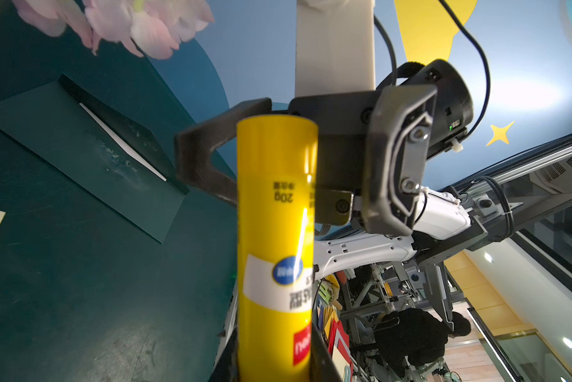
fingers to the green envelope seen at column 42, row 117 forward along the tool axis - 207 mm.
EE vertical move in image to aim at the green envelope - Up.
lateral correction for the green envelope - Left: 271 mm.
